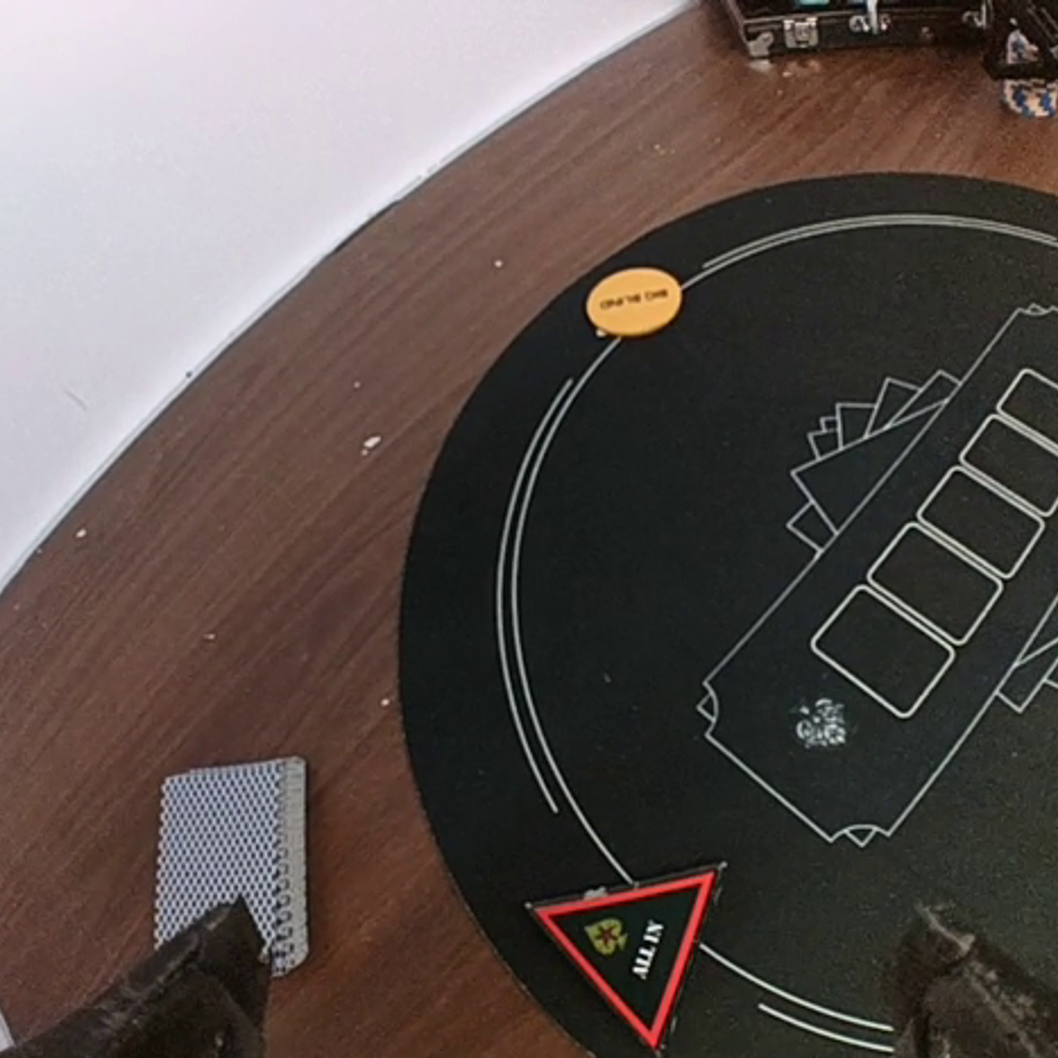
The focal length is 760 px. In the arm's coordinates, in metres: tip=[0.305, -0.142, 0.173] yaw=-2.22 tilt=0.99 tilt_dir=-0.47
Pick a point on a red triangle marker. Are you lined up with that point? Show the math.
Red triangle marker: at (630, 939)
Spot straight below the gripper: (699, 972)
Error right in the image ≈ -0.020 m
Error up in the image ≈ 0.011 m
Image right, in the arm's axes = (cos(yaw), sin(yaw)) = (cos(-2.22), sin(-2.22)) = (-0.605, -0.797)
Image up, in the arm's axes = (-sin(yaw), cos(yaw)) = (0.797, -0.605)
Move = error right × image right + error up × image up = -0.020 × (-0.605, -0.797) + 0.011 × (0.797, -0.605) = (0.021, 0.009) m
Target = tip + move = (0.305, -0.142) + (0.021, 0.009) = (0.326, -0.133) m
Distance to move = √(0.021² + 0.009²) = 0.023 m
Lined up (within 0.02 m)? 0.023 ≥ 0.02, so no
